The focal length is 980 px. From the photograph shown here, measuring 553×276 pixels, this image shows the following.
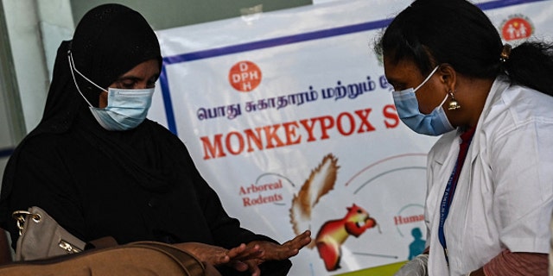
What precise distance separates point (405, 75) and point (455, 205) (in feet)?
1.31

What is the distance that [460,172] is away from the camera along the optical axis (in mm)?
2822

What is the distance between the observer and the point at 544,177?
2465 millimetres

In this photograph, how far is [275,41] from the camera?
4254mm

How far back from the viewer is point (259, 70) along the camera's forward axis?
14.0 feet

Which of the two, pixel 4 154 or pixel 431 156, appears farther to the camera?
pixel 4 154

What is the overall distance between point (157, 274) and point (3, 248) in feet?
5.79

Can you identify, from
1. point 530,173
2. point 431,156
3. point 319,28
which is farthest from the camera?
point 319,28

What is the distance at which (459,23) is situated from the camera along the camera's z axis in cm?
269

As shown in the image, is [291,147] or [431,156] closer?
[431,156]

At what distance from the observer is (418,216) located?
429cm

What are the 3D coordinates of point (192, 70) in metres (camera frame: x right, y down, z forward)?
(-0.37, -0.30, 4.28)

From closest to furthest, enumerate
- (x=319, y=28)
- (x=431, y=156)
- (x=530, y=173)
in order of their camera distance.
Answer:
(x=530, y=173)
(x=431, y=156)
(x=319, y=28)

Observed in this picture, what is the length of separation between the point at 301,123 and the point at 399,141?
0.44 metres

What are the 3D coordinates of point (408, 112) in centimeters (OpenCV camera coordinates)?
(39, -7, 288)

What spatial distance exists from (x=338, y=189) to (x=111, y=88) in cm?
148

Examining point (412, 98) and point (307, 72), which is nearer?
point (412, 98)

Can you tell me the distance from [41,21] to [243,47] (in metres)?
1.00

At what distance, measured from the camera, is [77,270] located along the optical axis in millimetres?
2523

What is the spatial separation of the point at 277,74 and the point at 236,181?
1.66 feet

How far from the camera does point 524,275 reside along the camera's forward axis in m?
2.50

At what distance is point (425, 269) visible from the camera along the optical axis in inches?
117

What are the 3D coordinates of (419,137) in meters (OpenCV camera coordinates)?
(0.62, 0.00, 4.26)
